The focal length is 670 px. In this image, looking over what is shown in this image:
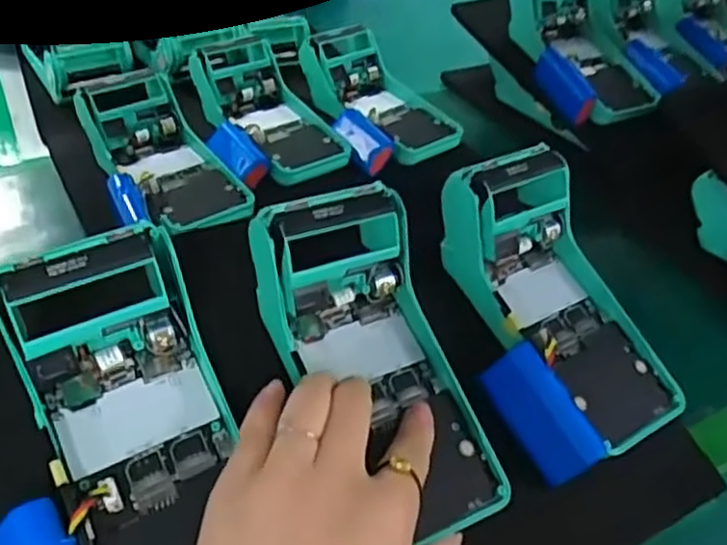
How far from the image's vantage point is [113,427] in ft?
0.98

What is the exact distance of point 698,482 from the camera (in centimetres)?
37.4

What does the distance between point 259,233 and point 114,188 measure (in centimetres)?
22.6

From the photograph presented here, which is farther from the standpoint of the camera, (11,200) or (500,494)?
(11,200)

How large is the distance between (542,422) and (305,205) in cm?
16.1

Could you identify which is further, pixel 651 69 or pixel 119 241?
pixel 651 69

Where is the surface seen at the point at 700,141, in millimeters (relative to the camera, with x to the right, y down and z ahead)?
(259, -101, 514)

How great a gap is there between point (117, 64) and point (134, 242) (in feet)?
1.49

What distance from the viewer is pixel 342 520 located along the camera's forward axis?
0.25 metres

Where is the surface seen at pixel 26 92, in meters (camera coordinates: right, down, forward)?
(-0.356, -0.190, 0.698)

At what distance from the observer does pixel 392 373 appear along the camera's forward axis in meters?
0.34

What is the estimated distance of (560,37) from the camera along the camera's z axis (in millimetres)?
648

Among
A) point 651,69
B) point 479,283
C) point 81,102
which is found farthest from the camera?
point 651,69

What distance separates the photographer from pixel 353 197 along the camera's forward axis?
1.077 feet

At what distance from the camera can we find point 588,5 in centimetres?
65.1

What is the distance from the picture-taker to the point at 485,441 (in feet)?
1.07

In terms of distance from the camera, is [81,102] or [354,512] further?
[81,102]

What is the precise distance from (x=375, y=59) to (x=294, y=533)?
0.54m

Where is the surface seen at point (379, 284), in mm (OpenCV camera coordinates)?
(8, 6, 346)

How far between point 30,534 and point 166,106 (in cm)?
40.1

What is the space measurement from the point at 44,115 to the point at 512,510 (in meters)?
0.58

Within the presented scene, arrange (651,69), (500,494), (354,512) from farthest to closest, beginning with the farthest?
(651,69) > (500,494) > (354,512)

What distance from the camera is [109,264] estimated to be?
0.28m
